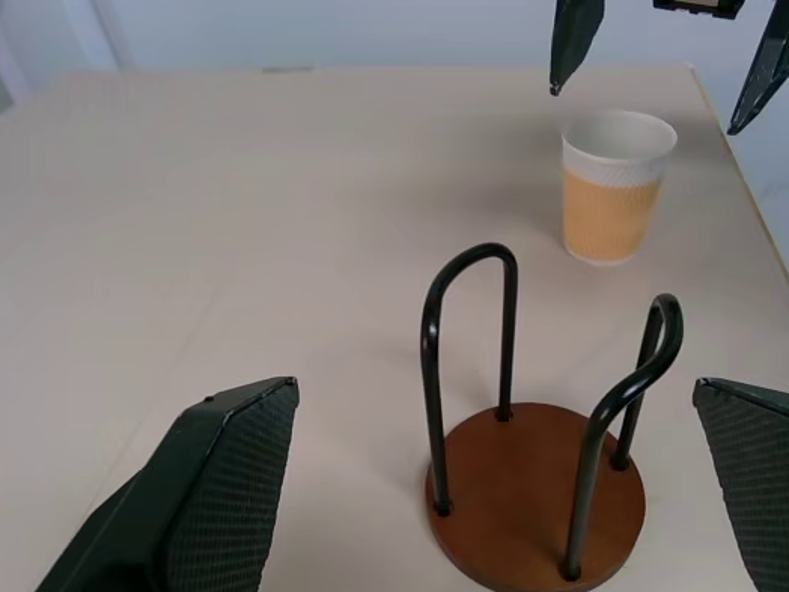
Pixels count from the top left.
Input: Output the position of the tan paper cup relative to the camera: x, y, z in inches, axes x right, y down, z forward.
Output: 4.3, -3.7, 14.2
